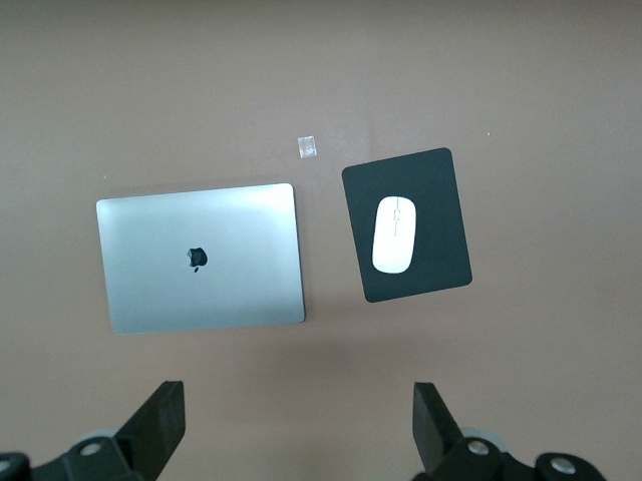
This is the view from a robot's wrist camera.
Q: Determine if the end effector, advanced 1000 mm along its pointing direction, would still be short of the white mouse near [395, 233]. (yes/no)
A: No.
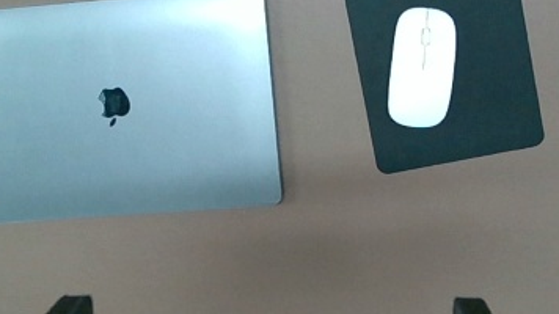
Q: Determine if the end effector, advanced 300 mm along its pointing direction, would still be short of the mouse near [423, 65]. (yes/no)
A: Yes.
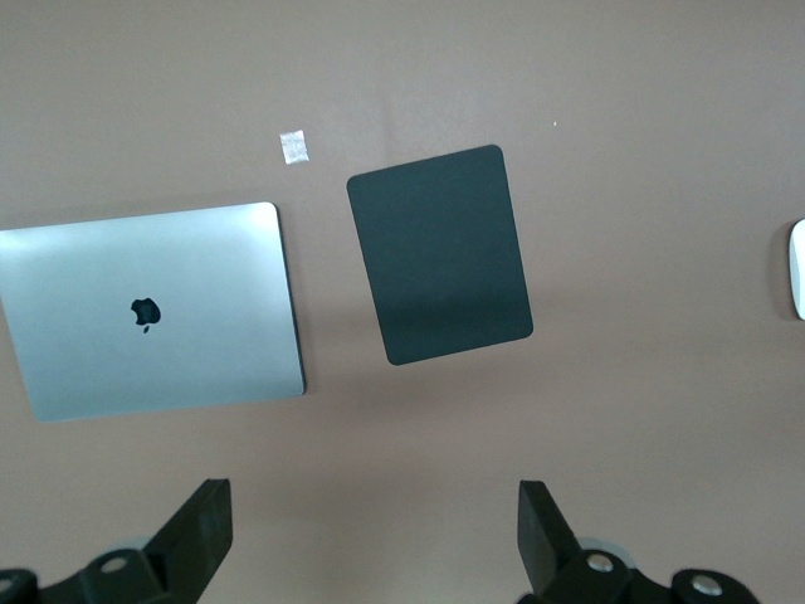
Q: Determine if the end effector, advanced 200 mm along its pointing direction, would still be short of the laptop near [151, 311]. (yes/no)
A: Yes.
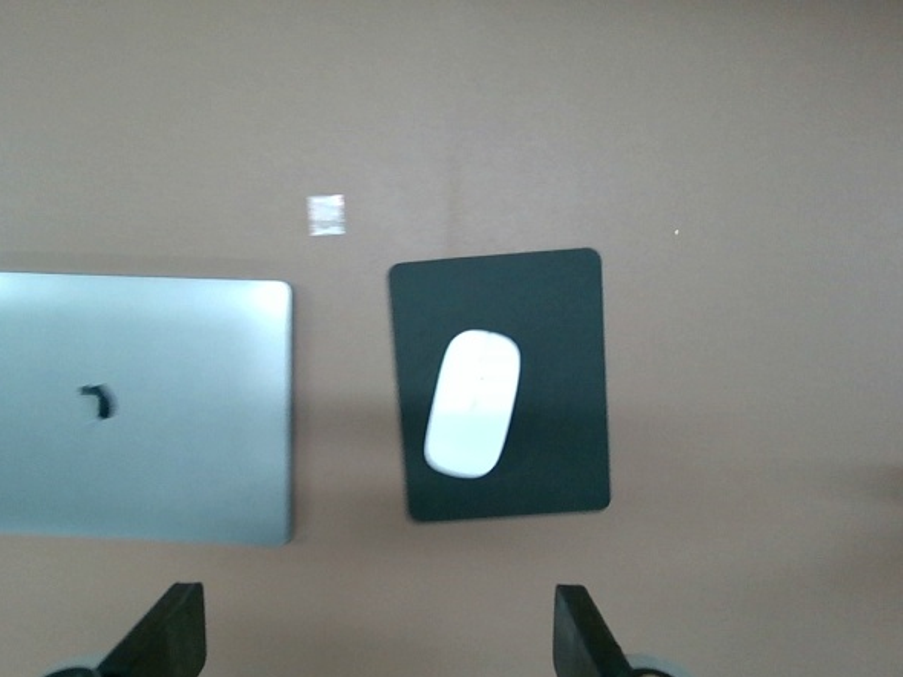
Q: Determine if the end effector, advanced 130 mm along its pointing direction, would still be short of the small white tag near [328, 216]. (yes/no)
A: Yes.
